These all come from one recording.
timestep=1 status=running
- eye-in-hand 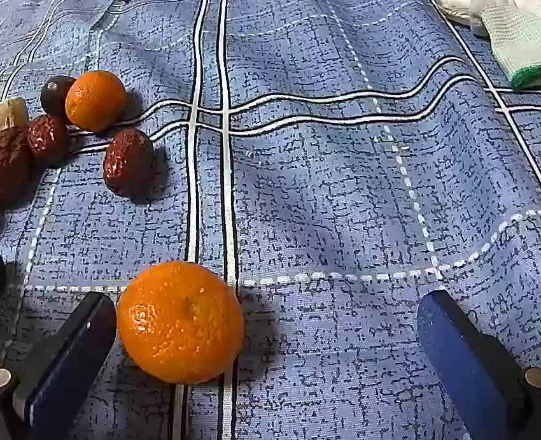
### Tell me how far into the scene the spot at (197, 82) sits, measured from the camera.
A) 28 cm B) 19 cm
B) 19 cm

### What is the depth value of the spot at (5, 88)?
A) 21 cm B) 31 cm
A) 21 cm

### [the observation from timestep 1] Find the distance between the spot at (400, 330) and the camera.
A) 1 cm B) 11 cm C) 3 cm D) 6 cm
B) 11 cm

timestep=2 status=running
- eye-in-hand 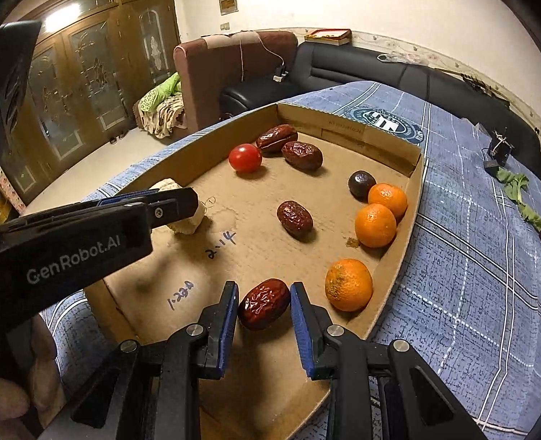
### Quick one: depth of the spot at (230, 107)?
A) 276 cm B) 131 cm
B) 131 cm

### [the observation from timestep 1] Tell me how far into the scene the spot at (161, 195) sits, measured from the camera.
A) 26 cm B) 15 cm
B) 15 cm

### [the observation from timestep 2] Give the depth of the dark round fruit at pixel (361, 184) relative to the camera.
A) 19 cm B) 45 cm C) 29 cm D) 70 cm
A) 19 cm

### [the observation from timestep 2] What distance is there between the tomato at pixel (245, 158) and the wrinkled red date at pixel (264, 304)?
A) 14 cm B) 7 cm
A) 14 cm

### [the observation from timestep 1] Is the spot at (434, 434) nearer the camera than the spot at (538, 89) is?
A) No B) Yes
B) Yes

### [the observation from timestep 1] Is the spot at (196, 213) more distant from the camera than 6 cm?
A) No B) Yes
B) Yes

